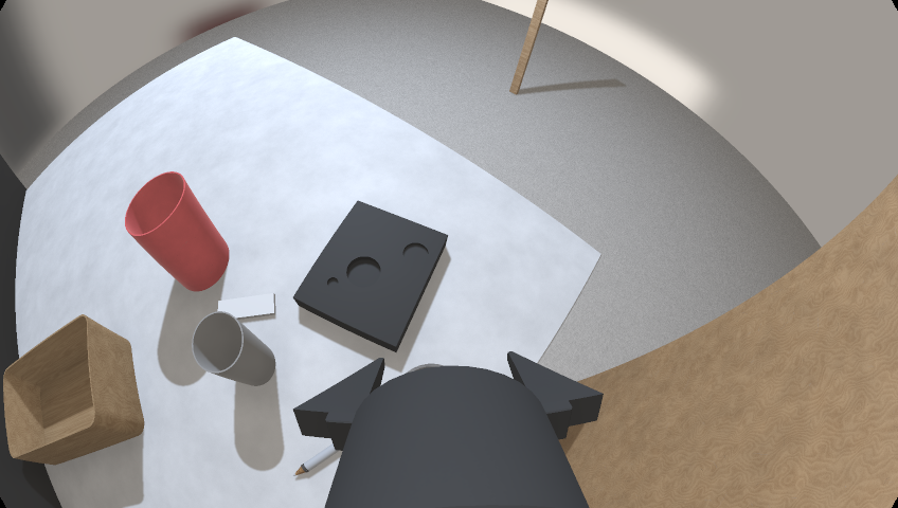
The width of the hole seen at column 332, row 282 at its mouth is 0.5 in.
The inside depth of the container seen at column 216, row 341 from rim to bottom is 3.3 in.
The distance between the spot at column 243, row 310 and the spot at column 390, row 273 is 7.3 in.
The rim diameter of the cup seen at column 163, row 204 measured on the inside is 3.3 in.
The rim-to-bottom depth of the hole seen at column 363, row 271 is 0.3 in.
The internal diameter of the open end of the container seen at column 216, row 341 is 2.1 in.
